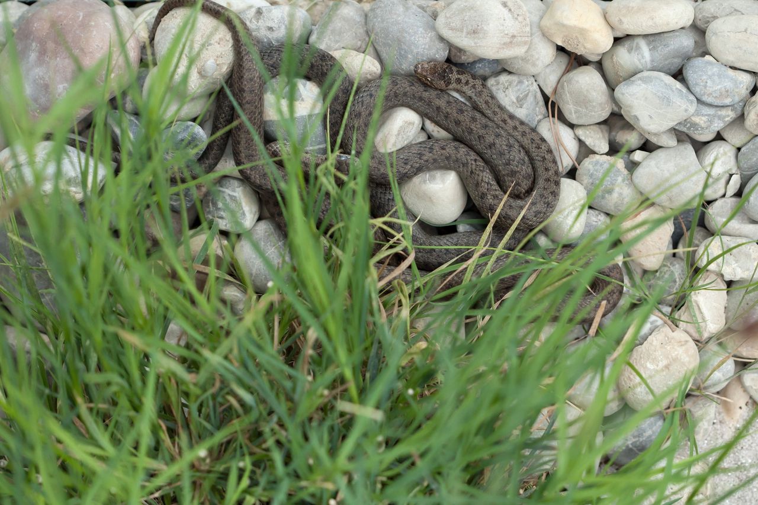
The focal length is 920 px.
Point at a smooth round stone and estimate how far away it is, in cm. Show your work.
Position in the image: (646, 54)
Edges: (603, 67), (694, 42)
Size in the image = √((694 − 603)² + (67 − 42)²) = 94 px
Physical size ≈ 6.2 cm
Depth = focal length × physical size ÷ size in the image = 920 × 6.2 ÷ 94 = 60.7 cm
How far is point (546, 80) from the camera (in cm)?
62.5
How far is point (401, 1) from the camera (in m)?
0.61
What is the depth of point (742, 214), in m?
0.62
